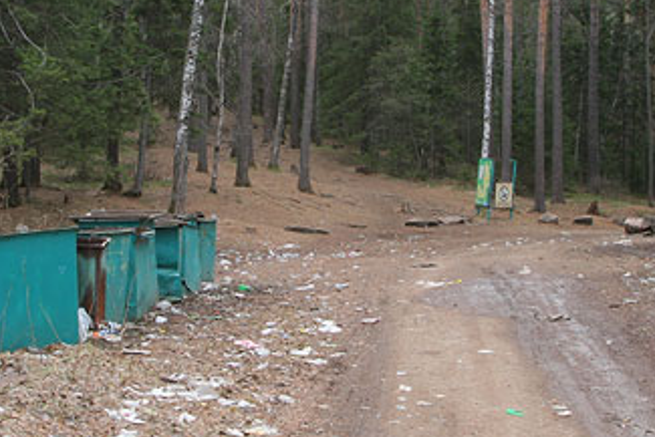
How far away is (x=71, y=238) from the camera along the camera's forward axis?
23.5 ft

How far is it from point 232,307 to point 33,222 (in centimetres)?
1059

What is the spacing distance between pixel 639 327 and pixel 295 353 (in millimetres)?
3803

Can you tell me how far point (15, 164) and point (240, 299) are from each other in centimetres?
983

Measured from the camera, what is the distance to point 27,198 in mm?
21281

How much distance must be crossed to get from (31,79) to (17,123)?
1.08 m

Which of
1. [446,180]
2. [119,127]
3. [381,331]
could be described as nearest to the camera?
[381,331]

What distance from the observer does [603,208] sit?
31965mm

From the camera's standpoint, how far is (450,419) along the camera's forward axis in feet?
20.3

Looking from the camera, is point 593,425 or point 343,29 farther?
point 343,29

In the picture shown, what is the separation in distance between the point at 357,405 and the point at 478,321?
11.6 ft

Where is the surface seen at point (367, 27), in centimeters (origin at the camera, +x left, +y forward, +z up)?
(-192, 4118, 916)

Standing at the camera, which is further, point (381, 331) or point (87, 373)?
point (381, 331)

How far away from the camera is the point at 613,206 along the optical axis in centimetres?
3330

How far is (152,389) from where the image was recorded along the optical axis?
6402 millimetres

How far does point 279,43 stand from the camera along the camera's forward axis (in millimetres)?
39963

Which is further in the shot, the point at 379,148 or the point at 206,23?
the point at 379,148

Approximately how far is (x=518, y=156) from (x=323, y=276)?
3612 centimetres

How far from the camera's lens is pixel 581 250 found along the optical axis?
15803mm

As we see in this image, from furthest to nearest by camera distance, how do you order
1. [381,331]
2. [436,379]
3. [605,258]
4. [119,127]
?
1. [119,127]
2. [605,258]
3. [381,331]
4. [436,379]

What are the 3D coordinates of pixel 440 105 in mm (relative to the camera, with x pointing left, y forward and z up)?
(-5021, 38362, 5022)

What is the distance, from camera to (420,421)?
613 centimetres

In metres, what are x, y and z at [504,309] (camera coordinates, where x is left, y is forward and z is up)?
(-2.13, 10.36, -1.09)
